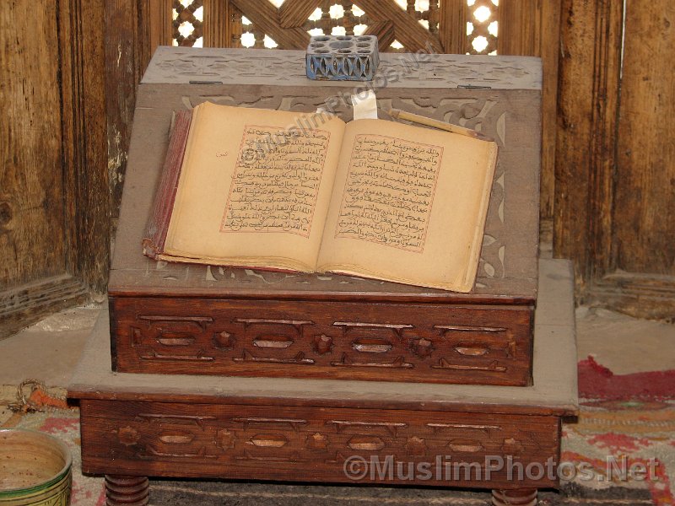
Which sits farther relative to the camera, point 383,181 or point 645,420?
point 645,420

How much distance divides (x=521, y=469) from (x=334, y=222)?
71 cm

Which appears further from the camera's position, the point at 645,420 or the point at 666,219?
the point at 666,219

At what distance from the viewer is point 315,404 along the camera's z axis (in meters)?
2.54

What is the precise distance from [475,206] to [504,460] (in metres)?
0.59

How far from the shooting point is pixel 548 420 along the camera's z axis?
2.52m

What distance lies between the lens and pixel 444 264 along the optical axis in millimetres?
2508

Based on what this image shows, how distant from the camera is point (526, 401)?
8.20ft

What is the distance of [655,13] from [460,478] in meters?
2.06

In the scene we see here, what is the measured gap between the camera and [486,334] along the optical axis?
2533 millimetres

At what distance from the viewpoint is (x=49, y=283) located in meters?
4.12

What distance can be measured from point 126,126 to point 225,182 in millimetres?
1587

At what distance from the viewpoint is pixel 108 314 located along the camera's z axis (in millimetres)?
2871

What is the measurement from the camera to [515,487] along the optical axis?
2.59 metres

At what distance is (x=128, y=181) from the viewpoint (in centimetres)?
272

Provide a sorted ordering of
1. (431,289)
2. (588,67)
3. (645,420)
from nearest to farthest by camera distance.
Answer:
1. (431,289)
2. (645,420)
3. (588,67)

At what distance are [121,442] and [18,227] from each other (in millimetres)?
1597

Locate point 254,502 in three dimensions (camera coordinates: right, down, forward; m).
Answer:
(-0.22, 0.66, 2.94)

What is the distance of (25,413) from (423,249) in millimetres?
1524

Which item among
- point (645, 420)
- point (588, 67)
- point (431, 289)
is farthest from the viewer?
point (588, 67)

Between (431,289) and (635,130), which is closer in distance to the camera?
(431,289)

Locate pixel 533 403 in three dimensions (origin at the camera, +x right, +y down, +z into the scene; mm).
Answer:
(440, 337, 2494)

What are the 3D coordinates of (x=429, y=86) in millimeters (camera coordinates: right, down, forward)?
(230, -415, 2770)
